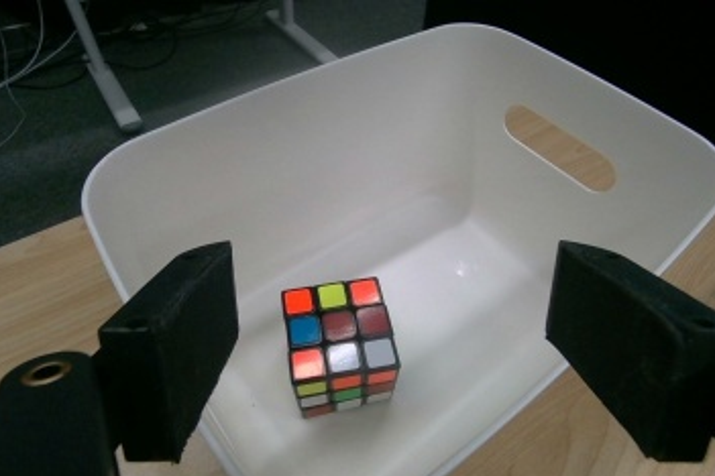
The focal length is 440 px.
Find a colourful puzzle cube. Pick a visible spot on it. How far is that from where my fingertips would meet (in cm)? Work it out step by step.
Where the fingertips would meet: pixel (386, 273), depth ≈ 11.4 cm
Colourful puzzle cube: pixel (343, 357), depth ≈ 22.7 cm
Ahead = object depth − fingertip depth = 22.7 − 11.4 = 11.3 cm
Right of the fingertips ≈ -1.2 cm
Down from the fingertips ≈ 5.0 cm
Total distance = √(ahead² + right² + down²) = √(11.3² + (-1.2)² + 5.0²) = 12.4 cm
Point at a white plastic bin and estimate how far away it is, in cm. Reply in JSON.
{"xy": [359, 171], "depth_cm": 31.0}
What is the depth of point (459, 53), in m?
0.287
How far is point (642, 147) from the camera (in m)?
0.238
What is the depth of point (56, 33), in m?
1.577
